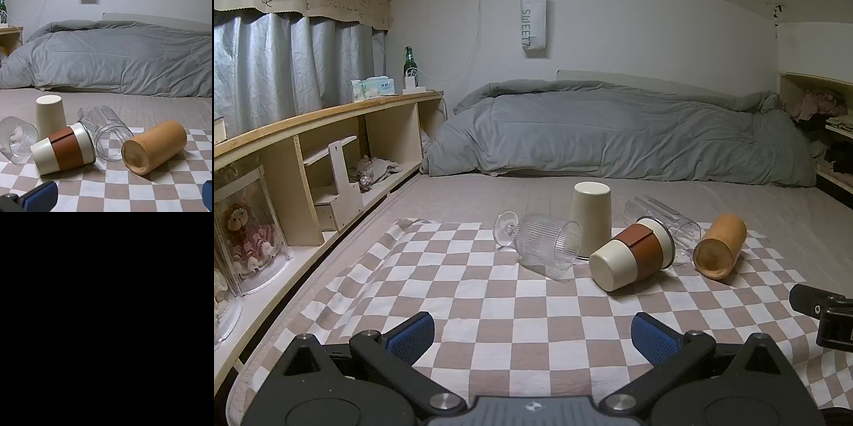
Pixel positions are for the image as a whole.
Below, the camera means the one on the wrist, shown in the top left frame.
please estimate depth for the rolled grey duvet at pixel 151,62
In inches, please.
Maybe 42.7 in.
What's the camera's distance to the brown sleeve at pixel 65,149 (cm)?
35.9 cm or so.
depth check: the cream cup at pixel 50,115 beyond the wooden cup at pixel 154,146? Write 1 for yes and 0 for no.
1
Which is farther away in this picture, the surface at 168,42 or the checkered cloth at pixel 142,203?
The surface at 168,42 is deeper.
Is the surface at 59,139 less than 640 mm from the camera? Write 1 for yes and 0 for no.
1
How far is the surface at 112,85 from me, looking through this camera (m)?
It's about 1.065 m away.
